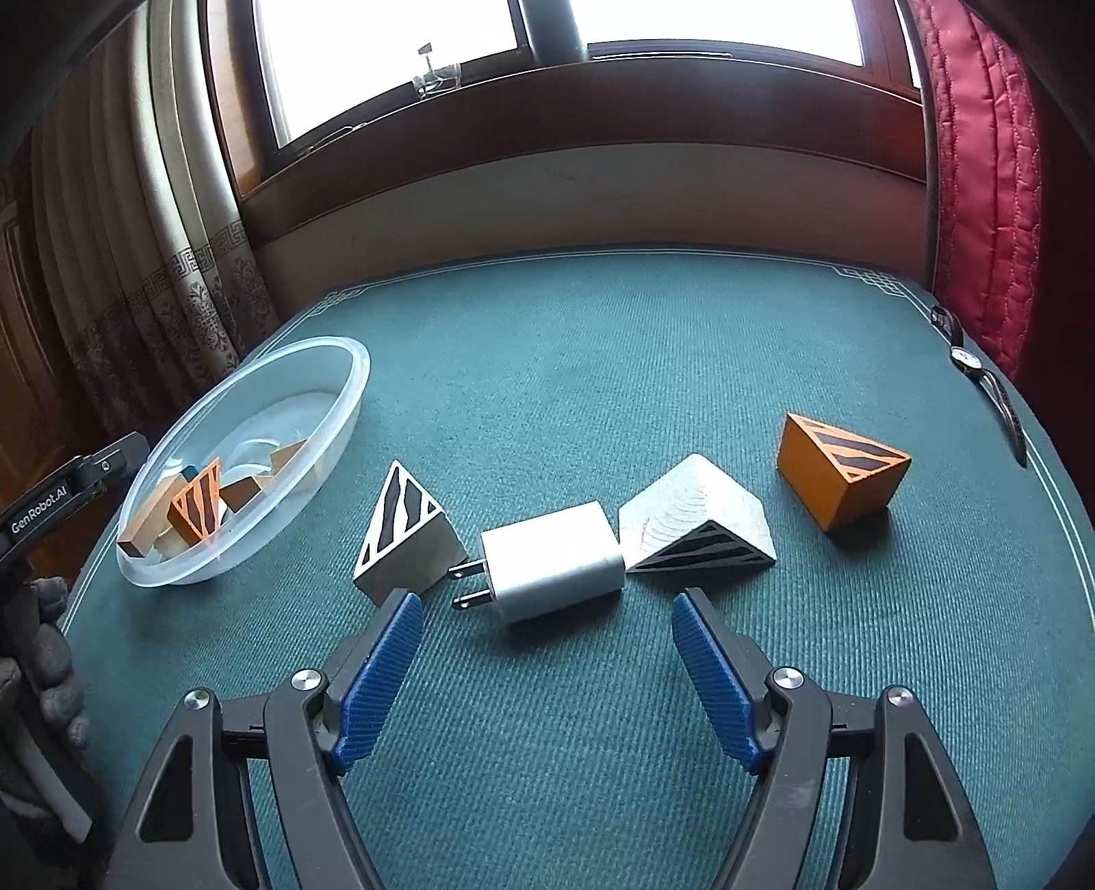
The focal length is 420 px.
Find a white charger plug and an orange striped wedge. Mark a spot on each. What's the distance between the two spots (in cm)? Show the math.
White charger plug: pixel (555, 572), depth: about 12.5 cm
Orange striped wedge: pixel (839, 473), depth: about 12.1 cm
Gap in the image plane: about 10.3 cm
Depth gap = 12.5 - 12.1 = 0.4 cm
Straight-line distance = sqrt(gap in the image plane^2 + depth gap^2) = sqrt(10.3^2 + 0.4^2) = 10.3 cm
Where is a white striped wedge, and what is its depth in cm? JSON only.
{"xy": [404, 541], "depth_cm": 13.4}
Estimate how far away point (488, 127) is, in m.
0.36
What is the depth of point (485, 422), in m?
0.22
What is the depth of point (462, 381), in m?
0.25
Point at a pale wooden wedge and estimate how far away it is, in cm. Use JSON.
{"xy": [699, 528], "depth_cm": 12.2}
